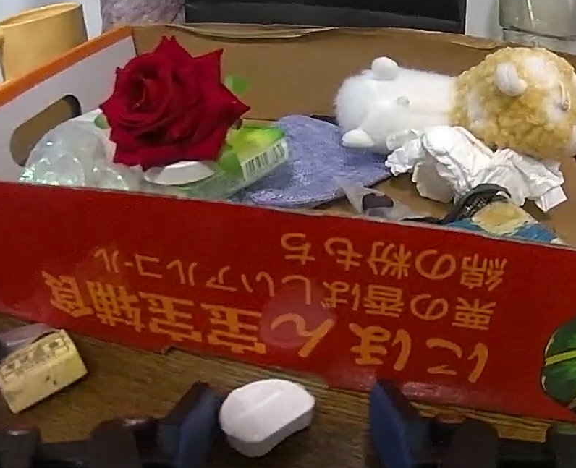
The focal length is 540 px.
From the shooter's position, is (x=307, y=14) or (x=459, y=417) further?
(x=307, y=14)

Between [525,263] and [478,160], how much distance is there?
120 millimetres

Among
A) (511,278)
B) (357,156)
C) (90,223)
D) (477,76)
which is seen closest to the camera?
(511,278)

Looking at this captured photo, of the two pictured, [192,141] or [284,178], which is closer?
[192,141]

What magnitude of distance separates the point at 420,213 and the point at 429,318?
0.12 meters

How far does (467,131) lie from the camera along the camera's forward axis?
24.1cm

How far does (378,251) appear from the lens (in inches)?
5.29

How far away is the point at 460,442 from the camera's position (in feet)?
0.28

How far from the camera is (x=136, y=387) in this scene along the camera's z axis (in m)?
0.18

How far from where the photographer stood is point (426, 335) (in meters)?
0.15

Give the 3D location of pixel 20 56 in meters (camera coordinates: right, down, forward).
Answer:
(-0.255, -0.173, 0.451)

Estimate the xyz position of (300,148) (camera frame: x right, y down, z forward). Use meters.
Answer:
(0.007, -0.049, 0.307)

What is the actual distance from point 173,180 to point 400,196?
0.12m

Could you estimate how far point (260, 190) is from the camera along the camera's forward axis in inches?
9.98

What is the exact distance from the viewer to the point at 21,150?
26.8 cm

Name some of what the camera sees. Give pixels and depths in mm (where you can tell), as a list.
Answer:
- glass [539,3]
- beige printed block [38,375]: 166 mm
- red cardboard box [292,297]: 152 mm
- plush toy [496,101]: 221 mm

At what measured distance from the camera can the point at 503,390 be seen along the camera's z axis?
0.497 feet

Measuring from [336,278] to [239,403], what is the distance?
4.5 centimetres
